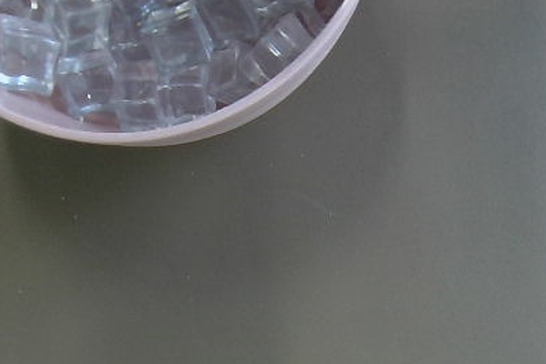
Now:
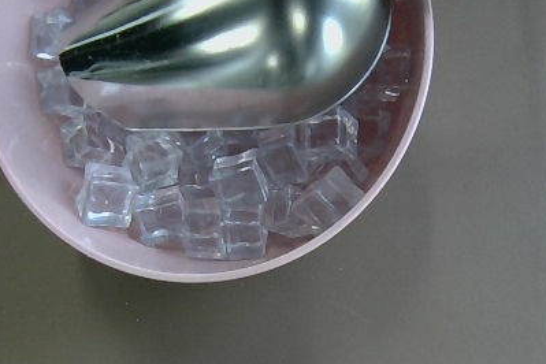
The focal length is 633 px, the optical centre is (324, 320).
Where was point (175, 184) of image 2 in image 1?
[106, 46]
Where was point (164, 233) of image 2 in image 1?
[96, 107]
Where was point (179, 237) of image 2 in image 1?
[113, 109]
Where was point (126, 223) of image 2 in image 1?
[49, 91]
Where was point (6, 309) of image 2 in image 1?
out of view
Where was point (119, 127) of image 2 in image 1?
out of view
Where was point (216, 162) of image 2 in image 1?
[151, 15]
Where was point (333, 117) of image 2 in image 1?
out of view
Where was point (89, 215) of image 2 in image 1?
[2, 77]
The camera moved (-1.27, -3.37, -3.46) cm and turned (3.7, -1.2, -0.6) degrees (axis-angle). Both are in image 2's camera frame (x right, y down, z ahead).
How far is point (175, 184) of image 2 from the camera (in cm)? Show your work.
In image 1: (106, 46)
Lens distortion: small
Without the rotation = (106, 46) rotated by (-3.7, 1.2, 0.6) degrees = (129, 93)
Disparity in y = 93 - 184 = -91 px
Pixels from centre = 93 - 320 = -227 px
Depth = (focal length * move down - pixels from centre * move ahead) / disparity = (633 * (-3.37) - (-227) * (-3.46)) / (-91) = (-2133.21 - 785.42) / (-91) = -2918.63 / (-91) = 32.1 cm
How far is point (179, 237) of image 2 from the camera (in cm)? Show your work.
In image 1: (113, 109)
Lens distortion: small
Without the rotation = (113, 109) rotated by (-3.7, 1.2, 0.6) degrees = (133, 153)
Disparity in y = 153 - 237 = -84 px
Pixels from centre = 153 - 320 = -167 px
Depth = (focal length * move down - pixels from centre * move ahead) / disparity = (633 * (-3.37) - (-167) * (-3.46)) / (-84) = (-2133.21 - 577.82) / (-84) = -2711.03 / (-84) = 32.3 cm
